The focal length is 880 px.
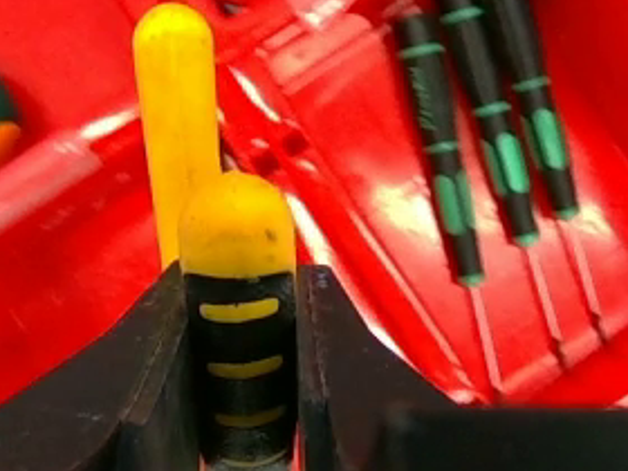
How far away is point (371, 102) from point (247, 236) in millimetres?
202

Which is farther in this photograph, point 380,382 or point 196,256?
point 196,256

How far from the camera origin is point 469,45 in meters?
0.302

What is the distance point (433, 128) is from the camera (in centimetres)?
30.5

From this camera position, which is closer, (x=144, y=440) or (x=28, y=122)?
(x=144, y=440)

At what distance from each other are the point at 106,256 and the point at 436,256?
11.7cm

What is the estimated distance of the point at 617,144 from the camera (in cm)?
31.7

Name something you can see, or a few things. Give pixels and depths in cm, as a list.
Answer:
- red tray (90, 164): 23.7 cm

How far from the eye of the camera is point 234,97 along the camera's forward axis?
239 millimetres

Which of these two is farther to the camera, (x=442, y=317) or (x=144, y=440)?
(x=442, y=317)

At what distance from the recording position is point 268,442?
127 mm

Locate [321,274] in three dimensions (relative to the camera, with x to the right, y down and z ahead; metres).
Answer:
(0.001, 0.006, 0.138)

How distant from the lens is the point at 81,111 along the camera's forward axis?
0.308 m

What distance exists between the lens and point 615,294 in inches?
12.53

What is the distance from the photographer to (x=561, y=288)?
0.317m

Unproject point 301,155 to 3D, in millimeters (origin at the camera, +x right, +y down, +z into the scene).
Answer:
(-4, -22, 241)

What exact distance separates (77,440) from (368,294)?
0.171 meters

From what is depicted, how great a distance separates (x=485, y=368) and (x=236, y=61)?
14.7 centimetres
